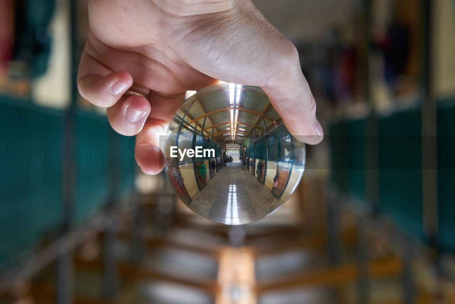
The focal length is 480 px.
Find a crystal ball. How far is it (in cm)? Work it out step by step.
Location: (231, 154)
Edge pixels: (187, 98), (276, 209)
Apparent size = √((276 − 187)² + (209 − 98)²) = 142 px
True size ≈ 8.0 cm
Depth = focal length × true size / apparent size = 480 × 8.0 / 142 = 27.0 cm
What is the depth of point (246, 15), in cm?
28.4
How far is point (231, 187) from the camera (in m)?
0.257
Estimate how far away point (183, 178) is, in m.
0.269
